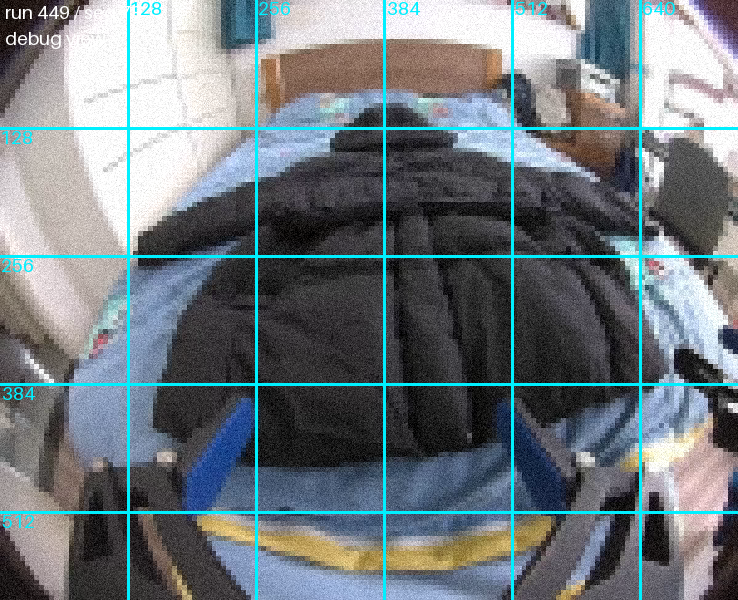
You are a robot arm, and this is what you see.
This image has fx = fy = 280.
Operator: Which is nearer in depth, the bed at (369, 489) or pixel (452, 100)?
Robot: The bed at (369, 489)
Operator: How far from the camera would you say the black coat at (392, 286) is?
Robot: 25.7 centimeters
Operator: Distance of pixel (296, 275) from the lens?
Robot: 28.5 centimeters
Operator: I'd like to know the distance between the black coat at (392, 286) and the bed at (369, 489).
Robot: 18.1 centimeters
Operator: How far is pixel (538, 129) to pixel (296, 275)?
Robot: 189.9 centimeters
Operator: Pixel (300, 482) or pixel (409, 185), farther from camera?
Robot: Pixel (409, 185)
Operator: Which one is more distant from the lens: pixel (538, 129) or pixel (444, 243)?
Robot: Pixel (538, 129)
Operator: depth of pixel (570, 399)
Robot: 17.6 centimeters
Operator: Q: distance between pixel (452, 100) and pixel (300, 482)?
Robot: 165.2 centimeters
